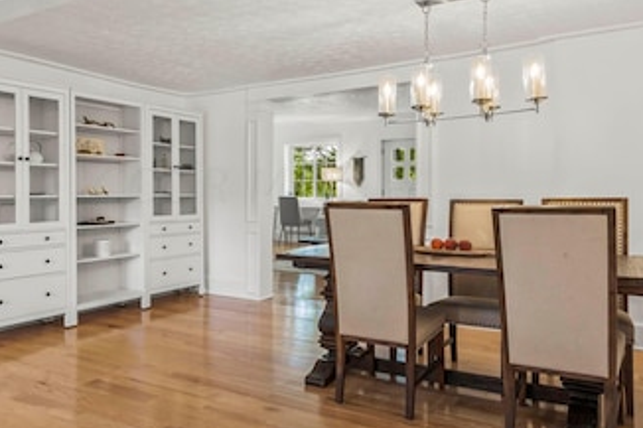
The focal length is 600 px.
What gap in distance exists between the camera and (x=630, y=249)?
4.81 m

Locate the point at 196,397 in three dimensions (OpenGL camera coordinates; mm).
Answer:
(-710, -1014, -3306)

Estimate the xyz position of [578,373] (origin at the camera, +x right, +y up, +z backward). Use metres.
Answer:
(1.08, -0.68, -2.88)

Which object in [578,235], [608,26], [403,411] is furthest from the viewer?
[608,26]

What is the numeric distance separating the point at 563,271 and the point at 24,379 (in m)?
2.98

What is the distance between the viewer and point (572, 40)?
4818 mm

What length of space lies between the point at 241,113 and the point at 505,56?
2.67 m

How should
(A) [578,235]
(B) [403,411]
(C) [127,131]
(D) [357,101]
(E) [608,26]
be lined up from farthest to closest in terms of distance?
(D) [357,101]
(C) [127,131]
(E) [608,26]
(B) [403,411]
(A) [578,235]

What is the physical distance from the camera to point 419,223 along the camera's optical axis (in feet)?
14.2

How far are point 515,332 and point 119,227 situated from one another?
4.05 meters

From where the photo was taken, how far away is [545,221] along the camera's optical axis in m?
2.80

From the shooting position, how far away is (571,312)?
2.85 m

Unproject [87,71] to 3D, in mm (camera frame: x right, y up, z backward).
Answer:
(-2222, 1349, -5340)

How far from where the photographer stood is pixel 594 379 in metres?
2.86

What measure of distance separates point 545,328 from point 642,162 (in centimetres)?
235

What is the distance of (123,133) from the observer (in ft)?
18.8

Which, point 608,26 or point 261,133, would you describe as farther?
point 261,133

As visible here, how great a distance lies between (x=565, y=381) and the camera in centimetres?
315

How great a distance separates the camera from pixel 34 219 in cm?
456

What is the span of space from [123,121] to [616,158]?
4.25 m

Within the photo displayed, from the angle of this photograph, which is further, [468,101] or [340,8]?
[468,101]

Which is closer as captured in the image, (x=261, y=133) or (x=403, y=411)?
(x=403, y=411)

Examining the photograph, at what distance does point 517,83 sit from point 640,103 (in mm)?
841
